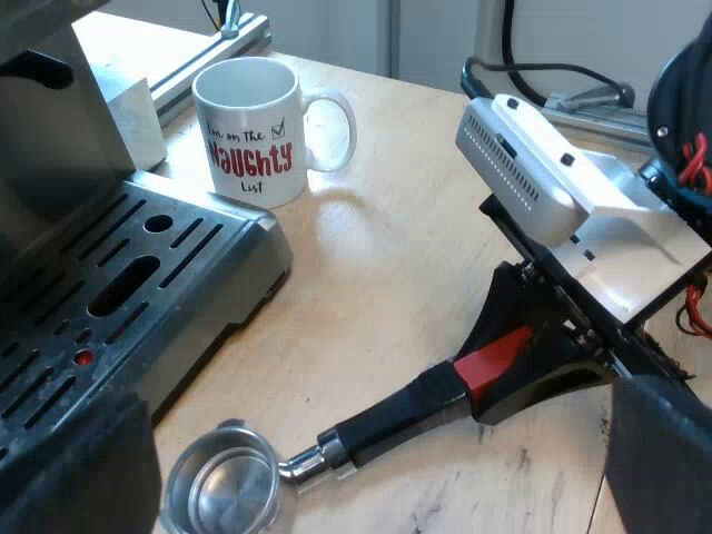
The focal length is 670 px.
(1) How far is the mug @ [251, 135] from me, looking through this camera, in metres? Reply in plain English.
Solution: Maybe 0.507 meters.
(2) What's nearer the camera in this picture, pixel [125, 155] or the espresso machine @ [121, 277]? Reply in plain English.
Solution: The espresso machine @ [121, 277] is in front.
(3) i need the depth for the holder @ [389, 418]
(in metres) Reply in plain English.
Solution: 0.348 meters or so.
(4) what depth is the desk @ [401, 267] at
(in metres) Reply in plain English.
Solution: I'd say 0.506 meters.
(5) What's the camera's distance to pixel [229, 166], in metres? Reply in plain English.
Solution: 0.532 meters or so.
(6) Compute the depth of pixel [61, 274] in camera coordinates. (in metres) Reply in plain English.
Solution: I'd say 0.424 meters.
